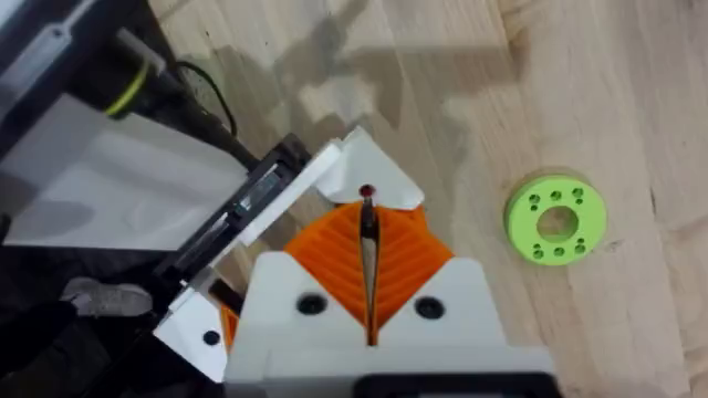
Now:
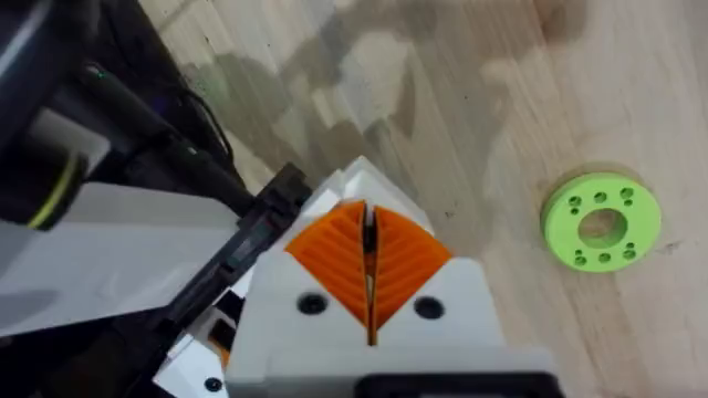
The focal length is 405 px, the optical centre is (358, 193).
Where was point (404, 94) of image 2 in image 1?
[387, 95]
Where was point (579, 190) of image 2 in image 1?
[537, 189]
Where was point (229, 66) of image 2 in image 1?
[226, 60]
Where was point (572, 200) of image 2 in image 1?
[532, 198]
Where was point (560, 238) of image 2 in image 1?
[521, 232]
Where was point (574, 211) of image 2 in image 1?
[534, 208]
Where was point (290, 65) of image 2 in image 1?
[283, 62]
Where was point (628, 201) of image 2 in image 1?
[579, 200]
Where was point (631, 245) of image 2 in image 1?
[581, 241]
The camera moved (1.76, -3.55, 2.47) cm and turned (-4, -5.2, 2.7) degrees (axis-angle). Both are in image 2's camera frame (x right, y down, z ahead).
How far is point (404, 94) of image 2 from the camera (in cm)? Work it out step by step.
Match in image 1: (387, 95)
Lens distortion: small
Without the rotation = (387, 95) rotated by (4, 5.2, -2.7) degrees = (420, 61)
Disparity in y = 61 - 94 = -33 px
Pixels from centre = 61 - 193 = -132 px
Depth = (focal length * move down - pixels from centre * move ahead) / disparity = (405 * (-3.55) - (-132) * 2.47) / (-33) = (-1437.75 - (-326.04)) / (-33) = -1111.71 / (-33) = 33.7 cm
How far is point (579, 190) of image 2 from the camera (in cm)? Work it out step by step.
Match in image 1: (537, 189)
Lens distortion: small
Without the rotation = (537, 189) rotated by (4, 5.2, -2.7) degrees = (583, 150)
Disparity in y = 150 - 190 = -40 px
Pixels from centre = 150 - 193 = -43 px
Depth = (focal length * move down - pixels from centre * move ahead) / disparity = (405 * (-3.55) - (-43) * 2.47) / (-40) = (-1437.75 - (-106.21)) / (-40) = -1331.54 / (-40) = 33.3 cm
